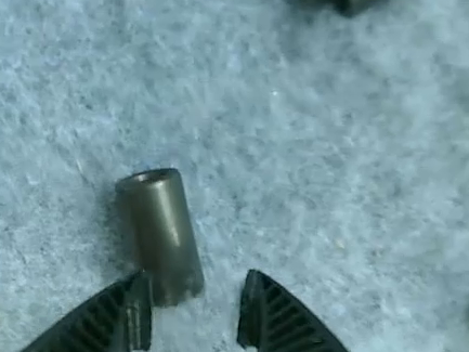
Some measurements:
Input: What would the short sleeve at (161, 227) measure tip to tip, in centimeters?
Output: 4
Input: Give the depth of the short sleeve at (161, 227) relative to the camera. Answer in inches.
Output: 5
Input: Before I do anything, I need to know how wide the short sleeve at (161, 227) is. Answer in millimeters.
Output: 16
